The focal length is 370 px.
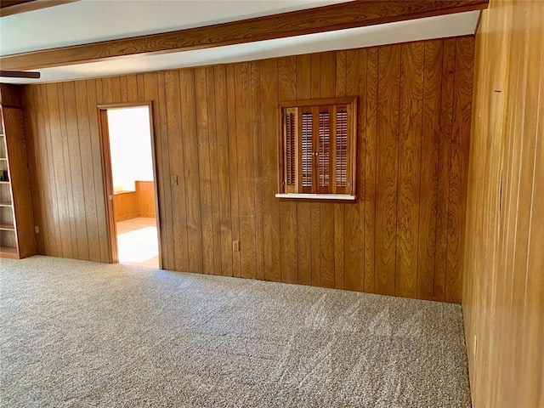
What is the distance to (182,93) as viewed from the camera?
4.19m

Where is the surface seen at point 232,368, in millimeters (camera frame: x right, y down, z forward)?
(-262, 1090, 2447)

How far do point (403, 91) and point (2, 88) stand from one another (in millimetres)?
4921

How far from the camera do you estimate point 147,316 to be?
3256 mm

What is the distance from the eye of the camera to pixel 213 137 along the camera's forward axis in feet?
13.5

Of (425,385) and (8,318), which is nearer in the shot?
(425,385)

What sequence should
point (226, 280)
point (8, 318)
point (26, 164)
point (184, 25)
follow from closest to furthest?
point (184, 25) → point (8, 318) → point (226, 280) → point (26, 164)

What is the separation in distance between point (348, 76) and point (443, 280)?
2.11 meters

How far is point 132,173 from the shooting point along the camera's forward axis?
27.3ft

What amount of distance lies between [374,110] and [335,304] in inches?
73.0

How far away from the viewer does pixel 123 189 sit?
26.9 feet

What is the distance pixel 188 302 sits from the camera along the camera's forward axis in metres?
3.56

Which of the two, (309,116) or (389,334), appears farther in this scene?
(309,116)

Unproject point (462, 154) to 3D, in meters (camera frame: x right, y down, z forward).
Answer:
(1.67, -0.43, 3.23)

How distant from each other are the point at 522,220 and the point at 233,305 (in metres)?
2.79

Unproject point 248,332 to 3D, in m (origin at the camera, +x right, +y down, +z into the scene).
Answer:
(-0.19, 1.02, 2.94)

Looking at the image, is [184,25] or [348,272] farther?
[348,272]

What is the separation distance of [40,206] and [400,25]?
16.8 ft

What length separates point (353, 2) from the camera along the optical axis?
7.63ft

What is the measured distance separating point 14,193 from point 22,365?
333cm

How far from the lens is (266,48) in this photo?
335 cm

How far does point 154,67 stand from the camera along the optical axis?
4074mm

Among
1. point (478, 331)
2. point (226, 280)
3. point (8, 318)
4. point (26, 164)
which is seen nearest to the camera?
point (478, 331)
